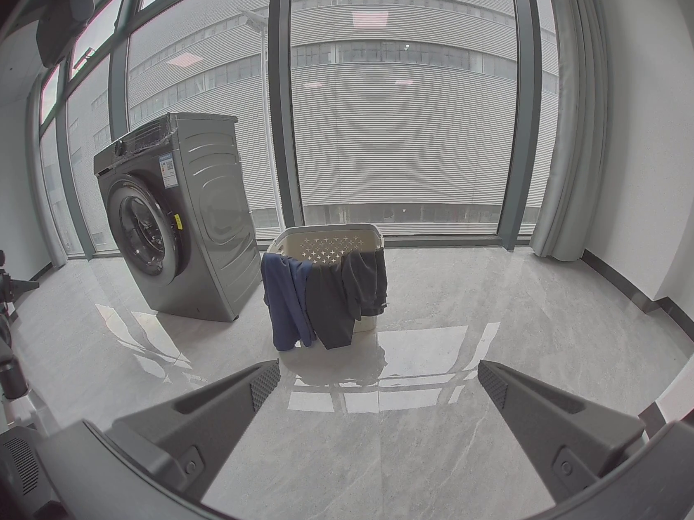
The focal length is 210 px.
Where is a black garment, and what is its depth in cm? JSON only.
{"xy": [327, 307], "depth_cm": 64.4}
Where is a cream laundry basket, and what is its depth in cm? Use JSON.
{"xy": [321, 243], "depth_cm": 86.9}
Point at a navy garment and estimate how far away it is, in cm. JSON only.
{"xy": [283, 276], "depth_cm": 60.5}
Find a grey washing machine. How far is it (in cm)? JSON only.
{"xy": [189, 148], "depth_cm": 53.6}
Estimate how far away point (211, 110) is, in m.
1.01
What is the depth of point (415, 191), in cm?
137.0
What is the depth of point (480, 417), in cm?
48.8
